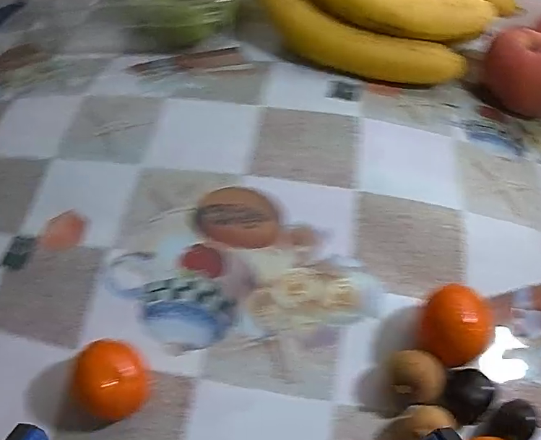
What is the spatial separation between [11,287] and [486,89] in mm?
380

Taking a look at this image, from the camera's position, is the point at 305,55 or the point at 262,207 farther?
the point at 305,55

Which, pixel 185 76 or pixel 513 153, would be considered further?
pixel 185 76

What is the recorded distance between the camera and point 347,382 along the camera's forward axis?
0.20 metres

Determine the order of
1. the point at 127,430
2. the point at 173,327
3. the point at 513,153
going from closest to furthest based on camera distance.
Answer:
the point at 127,430 < the point at 173,327 < the point at 513,153

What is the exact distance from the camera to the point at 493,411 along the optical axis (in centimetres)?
19.1

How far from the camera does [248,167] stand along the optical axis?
0.893 feet

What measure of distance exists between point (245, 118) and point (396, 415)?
0.21m

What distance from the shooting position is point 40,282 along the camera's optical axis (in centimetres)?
22.9

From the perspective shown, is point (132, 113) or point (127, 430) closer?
point (127, 430)

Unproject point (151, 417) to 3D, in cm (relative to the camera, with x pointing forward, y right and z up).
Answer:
(19.0, -5.6, -9.3)

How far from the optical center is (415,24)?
0.952ft

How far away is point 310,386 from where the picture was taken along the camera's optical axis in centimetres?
20.1

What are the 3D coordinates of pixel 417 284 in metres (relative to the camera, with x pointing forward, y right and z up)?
(0.231, 0.080, -0.033)

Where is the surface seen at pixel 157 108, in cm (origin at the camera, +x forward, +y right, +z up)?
(30.3, -7.8, 8.1)

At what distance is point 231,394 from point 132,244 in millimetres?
102

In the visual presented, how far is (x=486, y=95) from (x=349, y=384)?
0.26 metres

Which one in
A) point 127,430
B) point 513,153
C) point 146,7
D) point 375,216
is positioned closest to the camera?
point 127,430

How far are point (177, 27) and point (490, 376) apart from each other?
12.69 inches

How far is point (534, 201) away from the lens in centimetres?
26.4

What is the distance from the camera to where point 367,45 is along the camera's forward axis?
0.999ft

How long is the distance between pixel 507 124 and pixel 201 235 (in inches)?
9.69

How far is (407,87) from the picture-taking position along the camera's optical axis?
12.68 inches
